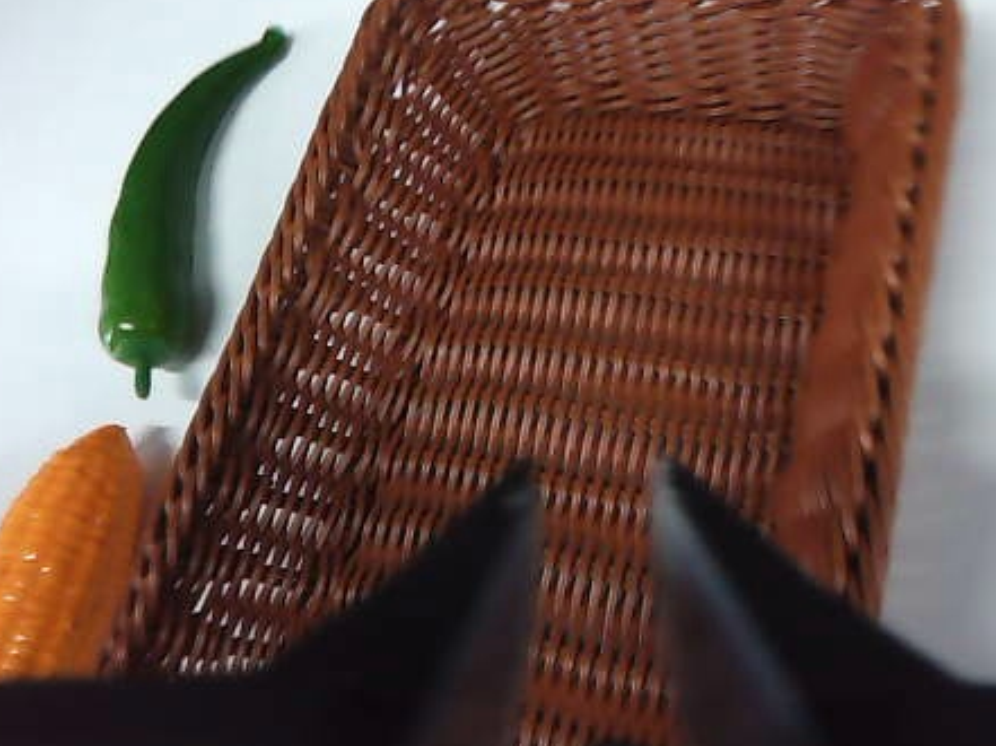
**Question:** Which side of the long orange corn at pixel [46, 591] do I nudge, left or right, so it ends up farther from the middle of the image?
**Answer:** right

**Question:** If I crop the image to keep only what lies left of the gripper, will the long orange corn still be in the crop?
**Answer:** yes

